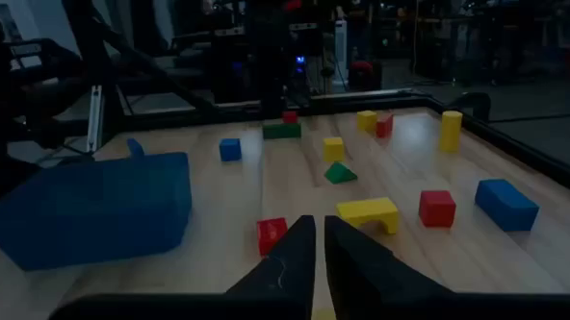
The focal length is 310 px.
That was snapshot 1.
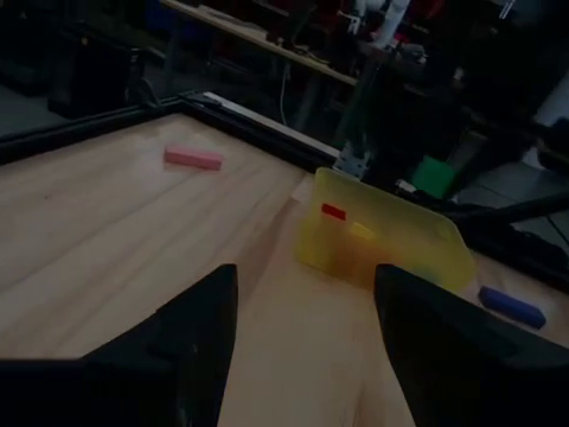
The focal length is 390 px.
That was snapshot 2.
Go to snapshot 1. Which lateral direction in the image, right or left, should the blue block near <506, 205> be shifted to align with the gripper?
Left.
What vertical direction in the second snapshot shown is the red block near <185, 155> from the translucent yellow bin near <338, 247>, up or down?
Up.
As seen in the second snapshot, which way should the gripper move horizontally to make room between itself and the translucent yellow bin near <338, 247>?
Left.
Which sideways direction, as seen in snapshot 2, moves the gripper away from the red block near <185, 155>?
Right.
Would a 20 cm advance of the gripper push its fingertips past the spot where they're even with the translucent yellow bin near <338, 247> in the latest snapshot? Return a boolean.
False
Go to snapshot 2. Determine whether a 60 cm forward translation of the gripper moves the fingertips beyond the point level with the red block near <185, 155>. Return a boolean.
True
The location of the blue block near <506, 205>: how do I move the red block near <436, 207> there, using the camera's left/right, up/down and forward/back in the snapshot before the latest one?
Right: 7.2 cm; up: 0.3 cm; back: 0.7 cm.
